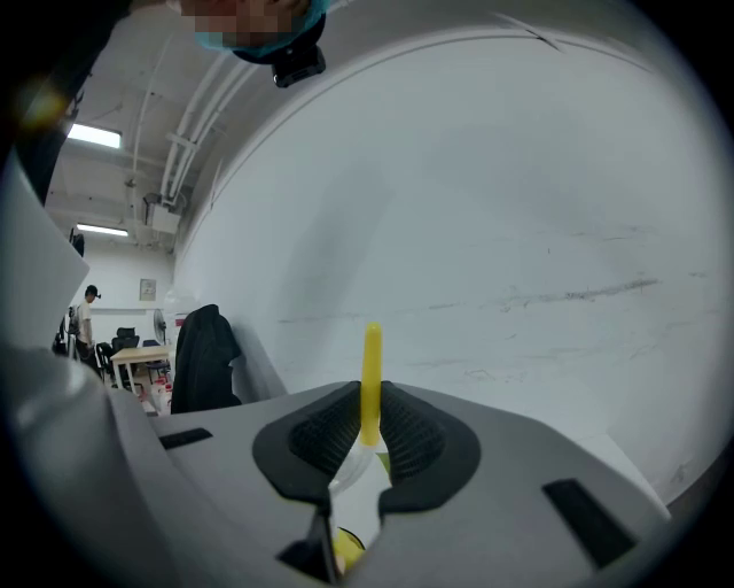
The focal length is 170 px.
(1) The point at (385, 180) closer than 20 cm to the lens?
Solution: no
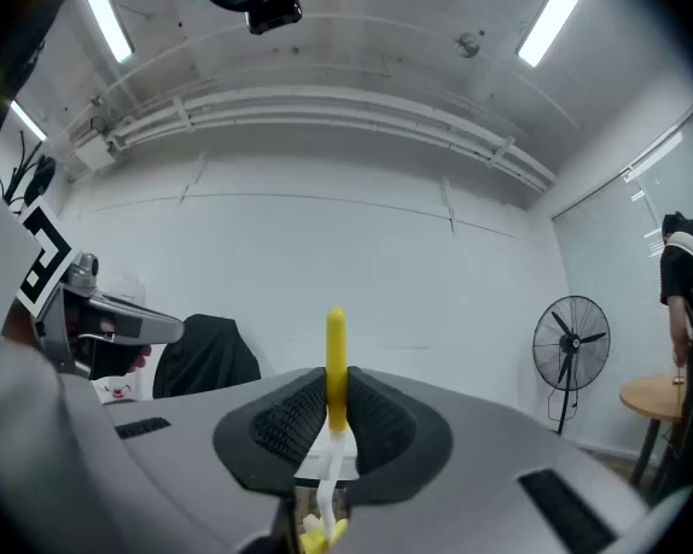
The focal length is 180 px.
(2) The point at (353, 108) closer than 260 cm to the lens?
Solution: yes
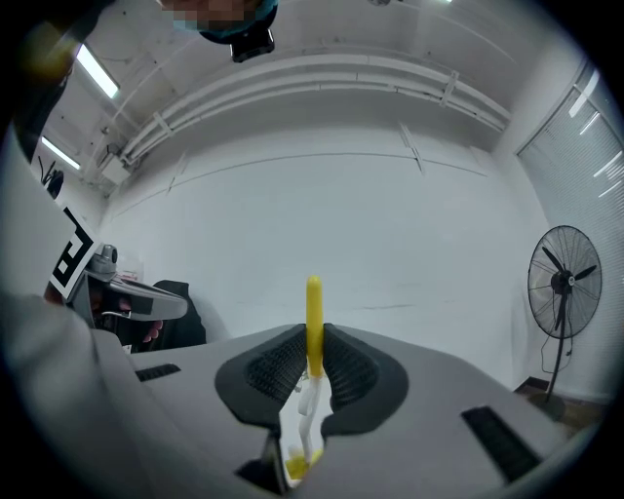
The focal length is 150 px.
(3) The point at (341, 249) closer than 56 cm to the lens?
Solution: no
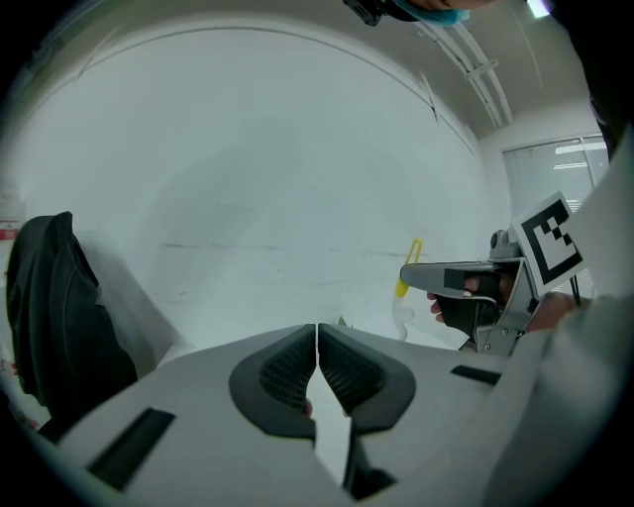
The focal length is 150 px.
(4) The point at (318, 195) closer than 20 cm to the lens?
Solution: no
